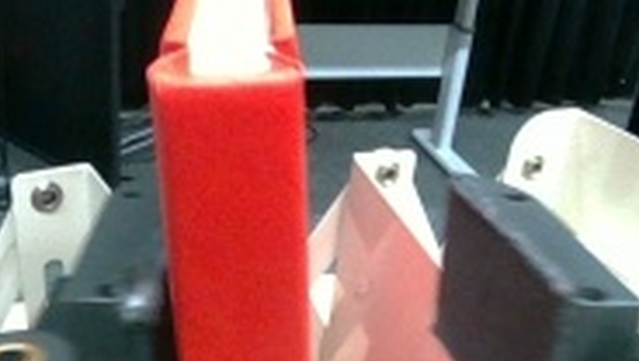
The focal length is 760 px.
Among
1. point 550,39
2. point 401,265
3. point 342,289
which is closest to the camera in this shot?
point 401,265

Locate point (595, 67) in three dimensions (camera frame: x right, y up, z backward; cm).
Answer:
(94.0, 38.8, -268.6)

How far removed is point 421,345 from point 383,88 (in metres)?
2.459

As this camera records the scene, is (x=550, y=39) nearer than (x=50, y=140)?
No

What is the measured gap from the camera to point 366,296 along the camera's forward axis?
0.254m

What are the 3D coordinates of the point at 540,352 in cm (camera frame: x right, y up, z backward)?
(2.1, -1.7, -7.6)

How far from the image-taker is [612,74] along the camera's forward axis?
2.738 meters

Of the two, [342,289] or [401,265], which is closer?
[401,265]

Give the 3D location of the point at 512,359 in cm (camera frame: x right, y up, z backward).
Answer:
(2.0, -1.9, -8.2)

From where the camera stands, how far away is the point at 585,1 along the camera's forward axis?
2562mm

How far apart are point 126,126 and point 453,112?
0.958 metres

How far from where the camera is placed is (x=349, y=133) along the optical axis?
2462 mm

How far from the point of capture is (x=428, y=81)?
8.835 ft

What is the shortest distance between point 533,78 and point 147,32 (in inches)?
51.81

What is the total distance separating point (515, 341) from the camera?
0.082 m

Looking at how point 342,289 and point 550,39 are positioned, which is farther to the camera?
point 550,39

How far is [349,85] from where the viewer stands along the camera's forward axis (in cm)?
260.2

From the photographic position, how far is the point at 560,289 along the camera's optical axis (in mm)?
74

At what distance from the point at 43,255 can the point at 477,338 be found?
160mm

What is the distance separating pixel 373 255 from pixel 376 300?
0.015 m

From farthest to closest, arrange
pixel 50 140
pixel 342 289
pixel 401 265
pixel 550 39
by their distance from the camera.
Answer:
pixel 550 39 > pixel 50 140 > pixel 342 289 > pixel 401 265

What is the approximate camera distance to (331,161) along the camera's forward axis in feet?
7.395
